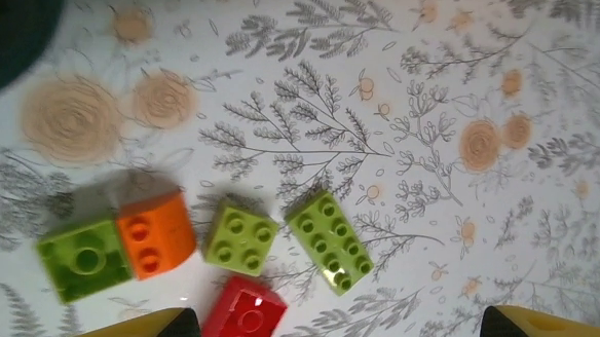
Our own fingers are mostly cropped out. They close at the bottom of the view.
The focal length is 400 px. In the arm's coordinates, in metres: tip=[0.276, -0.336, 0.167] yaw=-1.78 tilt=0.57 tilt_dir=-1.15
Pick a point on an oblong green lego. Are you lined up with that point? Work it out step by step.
Oblong green lego: pixel (83, 258)
Where the gripper would land: (224, 218)
Offset right in the picture ≈ -0.065 m
Offset up in the picture ≈ -0.012 m
Picture right, in the arm's axes = (cos(yaw), sin(yaw)) = (cos(-1.78), sin(-1.78)) = (-0.208, -0.978)
Picture up, in the arm's axes = (-sin(yaw), cos(yaw)) = (0.978, -0.208)
Move = offset right × picture right + offset up × picture up = -0.065 × (-0.208, -0.978) + (-0.012) × (0.978, -0.208) = (0.002, 0.066) m
New position = tip + move = (0.276, -0.336) + (0.002, 0.066) = (0.278, -0.270) m
Length of the move = √(0.002² + 0.066²) = 0.066 m
Lined up (within 0.02 m)? 0.066 ≥ 0.02, so no
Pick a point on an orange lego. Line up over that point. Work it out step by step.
Orange lego: pixel (158, 237)
Where the gripper would land: (224, 218)
Offset right in the picture ≈ -0.033 m
Offset up in the picture ≈ -0.004 m
Picture right, in the arm's axes = (cos(yaw), sin(yaw)) = (cos(-1.78), sin(-1.78)) = (-0.208, -0.978)
Picture up, in the arm's axes = (-sin(yaw), cos(yaw)) = (0.978, -0.208)
Move = offset right × picture right + offset up × picture up = -0.033 × (-0.208, -0.978) + (-0.004) × (0.978, -0.208) = (0.003, 0.033) m
New position = tip + move = (0.276, -0.336) + (0.003, 0.033) = (0.279, -0.303) m
Length of the move = √(0.003² + 0.033²) = 0.033 m
Lined up to begin with (within 0.02 m)? 0.033 ≥ 0.02, so no
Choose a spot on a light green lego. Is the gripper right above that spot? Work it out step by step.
Light green lego: pixel (321, 227)
Where the gripper would land: (224, 218)
Offset right in the picture ≈ 0.059 m
Offset up in the picture ≈ -0.014 m
Picture right, in the arm's axes = (cos(yaw), sin(yaw)) = (cos(-1.78), sin(-1.78)) = (-0.208, -0.978)
Picture up, in the arm's axes = (-sin(yaw), cos(yaw)) = (0.978, -0.208)
Move = offset right × picture right + offset up × picture up = 0.059 × (-0.208, -0.978) + (-0.014) × (0.978, -0.208) = (-0.026, -0.055) m
New position = tip + move = (0.276, -0.336) + (-0.026, -0.055) = (0.250, -0.391) m
Length of the move = √((-0.026)² + (-0.055)²) = 0.061 m
Lined up (within 0.02 m)? 0.061 ≥ 0.02, so no
